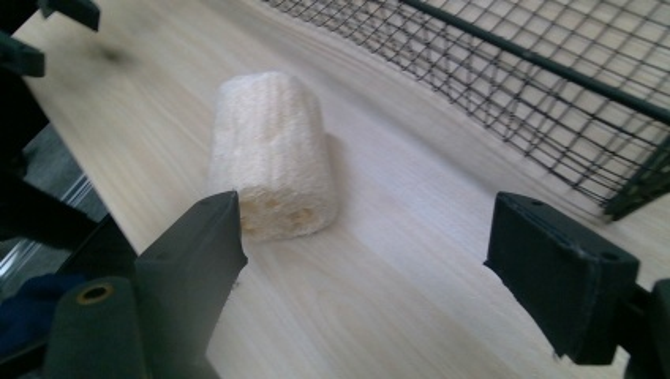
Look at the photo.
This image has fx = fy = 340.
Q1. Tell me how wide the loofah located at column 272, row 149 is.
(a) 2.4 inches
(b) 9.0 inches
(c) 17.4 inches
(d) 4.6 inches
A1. a

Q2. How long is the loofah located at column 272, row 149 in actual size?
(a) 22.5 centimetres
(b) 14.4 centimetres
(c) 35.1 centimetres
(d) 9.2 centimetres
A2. d

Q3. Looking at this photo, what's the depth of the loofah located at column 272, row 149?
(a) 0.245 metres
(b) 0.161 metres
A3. b

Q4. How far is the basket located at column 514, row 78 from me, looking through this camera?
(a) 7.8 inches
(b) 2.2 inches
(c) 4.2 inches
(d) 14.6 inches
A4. a

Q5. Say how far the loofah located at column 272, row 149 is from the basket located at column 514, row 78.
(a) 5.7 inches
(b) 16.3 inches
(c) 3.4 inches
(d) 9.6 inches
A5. a

